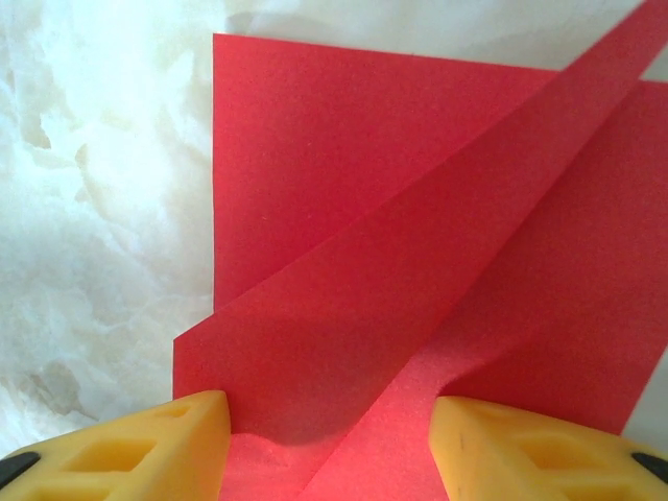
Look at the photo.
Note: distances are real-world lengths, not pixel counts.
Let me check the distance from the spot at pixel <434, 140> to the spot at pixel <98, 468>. About 8.0 centimetres apart.
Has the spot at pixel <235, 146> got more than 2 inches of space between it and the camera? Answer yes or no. Yes.
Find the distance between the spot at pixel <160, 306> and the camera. I'd say 12.5 centimetres.
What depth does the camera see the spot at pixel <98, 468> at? The camera is 6.8 centimetres from the spot at pixel <98, 468>.
